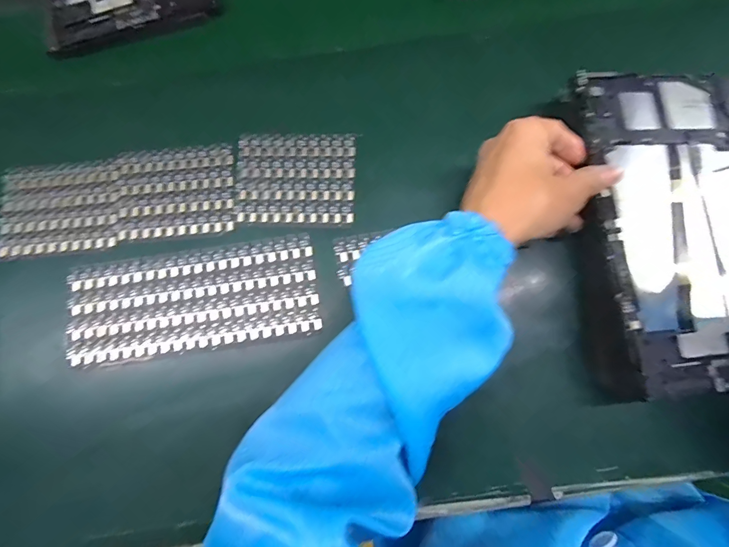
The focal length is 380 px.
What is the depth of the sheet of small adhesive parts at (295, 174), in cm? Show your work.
Edges: (236, 179), (354, 179)
Real size ≈ 10.2 cm
Size in pixels = 354 - 236 = 118 px
Distance from the camera = focal length · real size / size in pixels = 380 · 10.2 / 118 = 32.8 cm
